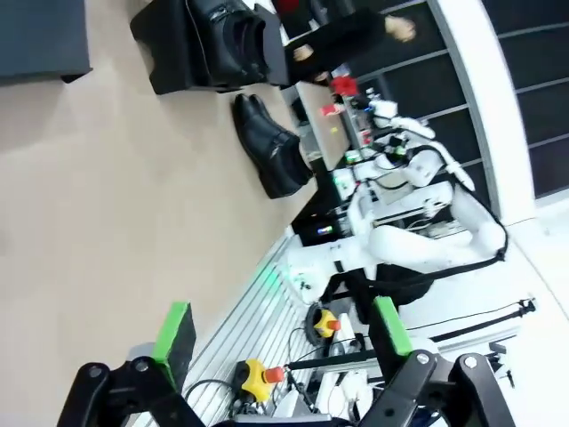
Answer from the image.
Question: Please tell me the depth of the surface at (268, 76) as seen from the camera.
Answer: approximately 0.85 m

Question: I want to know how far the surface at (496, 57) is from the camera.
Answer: approximately 2.97 m

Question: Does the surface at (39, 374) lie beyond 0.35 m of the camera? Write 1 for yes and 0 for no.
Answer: 0

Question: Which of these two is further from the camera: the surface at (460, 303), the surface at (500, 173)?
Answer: the surface at (500, 173)

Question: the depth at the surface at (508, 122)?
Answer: approximately 3.22 m

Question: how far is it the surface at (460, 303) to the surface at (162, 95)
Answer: approximately 3.38 m

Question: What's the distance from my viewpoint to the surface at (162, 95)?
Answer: approximately 0.50 m

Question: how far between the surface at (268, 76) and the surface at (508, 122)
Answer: approximately 3.80 m

